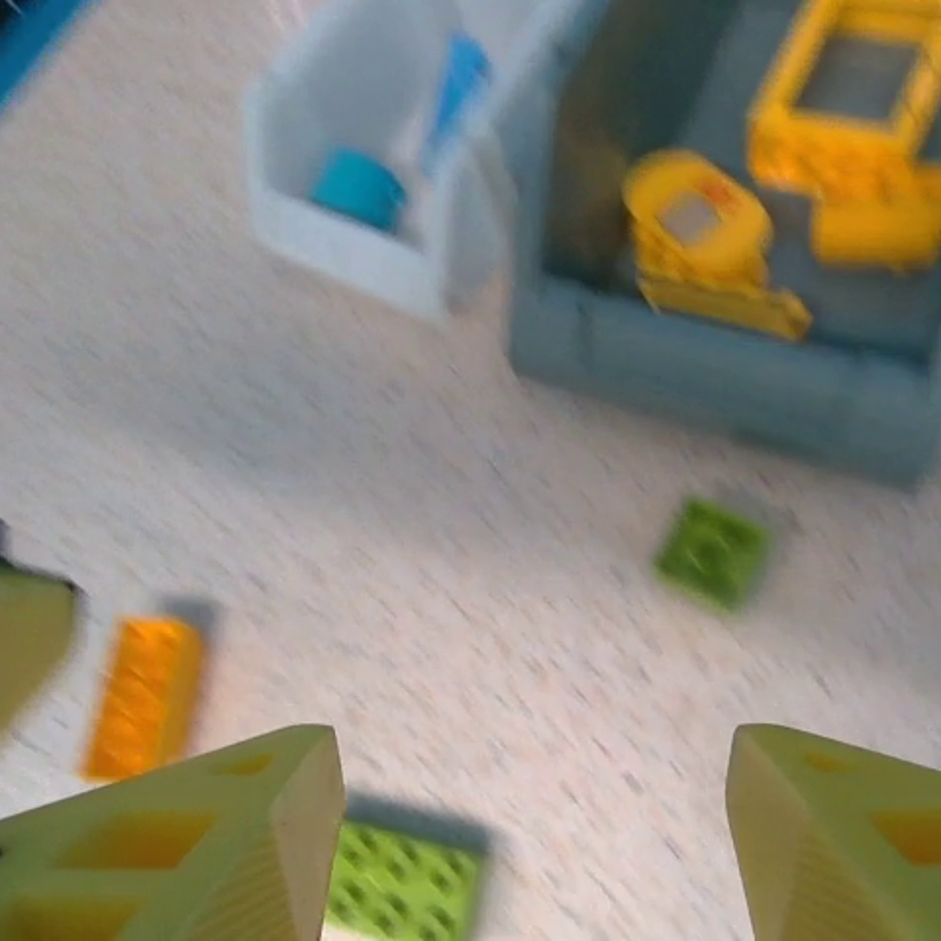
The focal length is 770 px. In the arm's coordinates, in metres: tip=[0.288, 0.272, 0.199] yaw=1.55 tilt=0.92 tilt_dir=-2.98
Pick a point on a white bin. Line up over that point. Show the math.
White bin: at (344, 246)
Where the gripper would land: (660, 808)
Error right in the picture: about -0.117 m
Error up in the picture: about 0.230 m
Picture right, in the arm's axes = (cos(yaw), sin(yaw)) = (cos(1.55), sin(1.55)) = (0.021, 1.000)
Picture up, in the arm's axes = (-sin(yaw), cos(yaw)) = (-1.000, 0.021)
Move = error right * picture right + error up * picture up = -0.117 * (0.021, 1.000) + 0.230 * (-1.000, 0.021) = (-0.232, -0.112) m
Goal = tip + move = (0.288, 0.272) + (-0.232, -0.112) = (0.056, 0.160) m
Distance to move = sqrt((-0.232)^2 + (-0.112)^2) = 0.258 m
Lined up before the move (within 0.02 m)? 0.258 >= 0.02, so no
